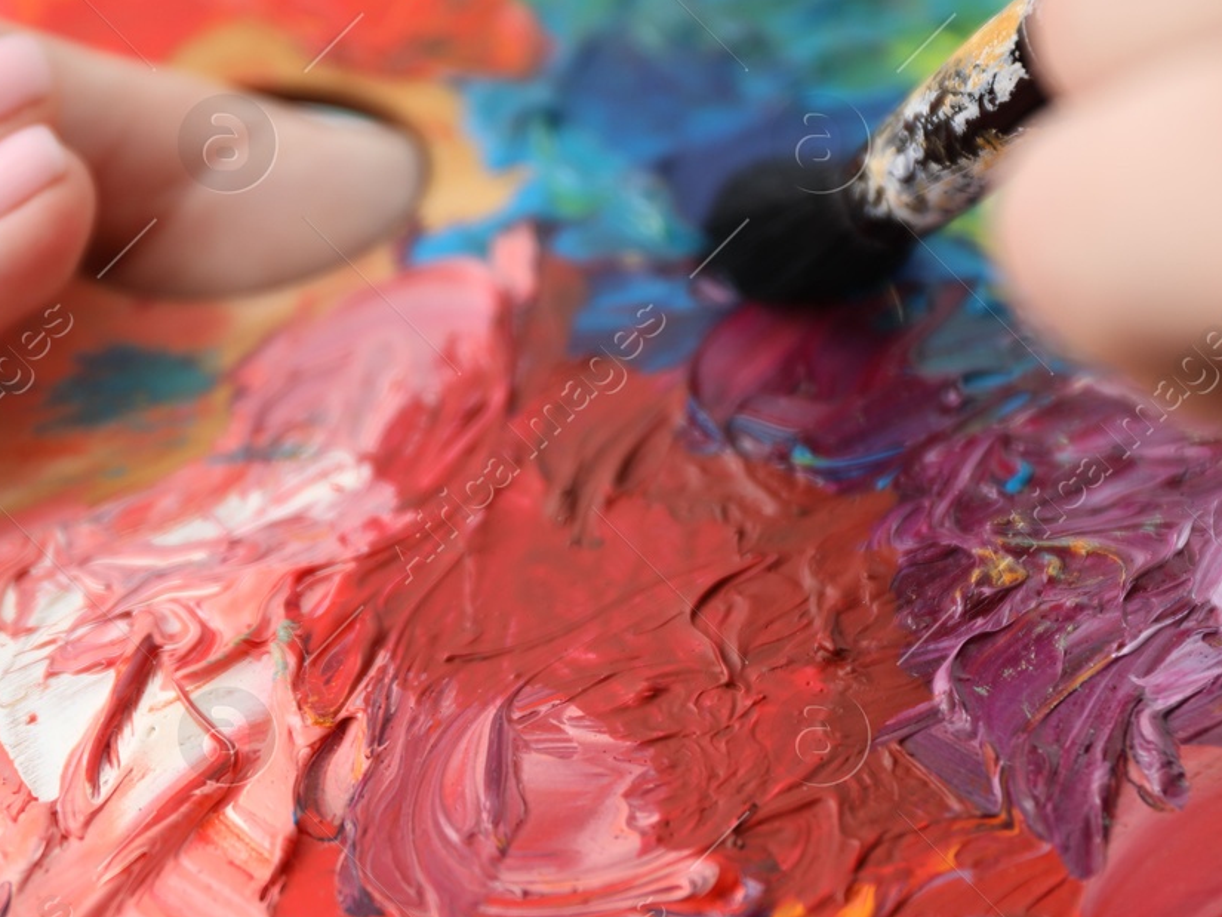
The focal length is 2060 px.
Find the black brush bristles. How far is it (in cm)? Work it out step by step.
Position in the image: (800, 234)
Edge pixels: (705, 212), (910, 258)
Size in the image = √((910 − 705)² + (258 − 212)²) = 210 px
True size ≈ 1.8 cm
Depth = focal length × true size ÷ size in the image = 2060 × 1.8 ÷ 210 = 17.7 cm
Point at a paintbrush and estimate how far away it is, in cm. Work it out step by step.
Position in the image: (883, 179)
Edge pixels: (732, 283), (1033, 65)
Size in the image = √((1033 − 732)² + (283 − 65)²) = 372 px
True size ≈ 3.0 cm
Depth = focal length × true size ÷ size in the image = 2060 × 3.0 ÷ 372 = 16.6 cm
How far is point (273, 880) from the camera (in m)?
0.139
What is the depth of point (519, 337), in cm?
17.8
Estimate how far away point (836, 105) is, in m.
0.191
